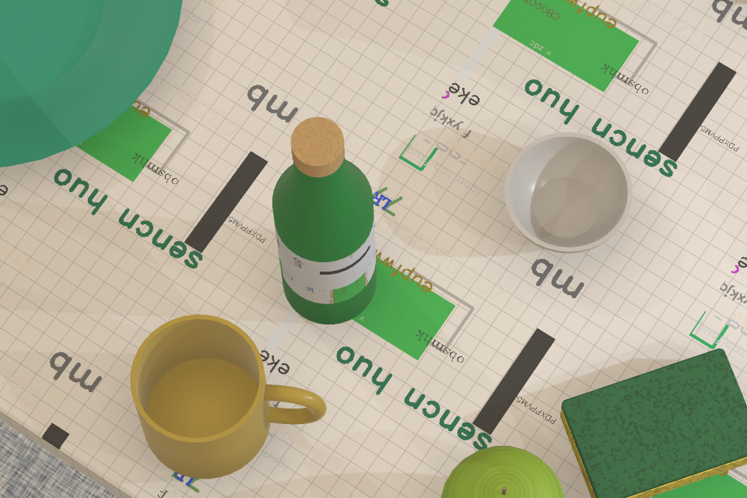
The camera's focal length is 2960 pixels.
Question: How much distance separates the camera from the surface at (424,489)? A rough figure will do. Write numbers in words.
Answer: one hundred eighty-three centimetres

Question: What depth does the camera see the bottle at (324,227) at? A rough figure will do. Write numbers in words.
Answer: one hundred seventy-three centimetres

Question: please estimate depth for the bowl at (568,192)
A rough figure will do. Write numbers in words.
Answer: one hundred ninety centimetres

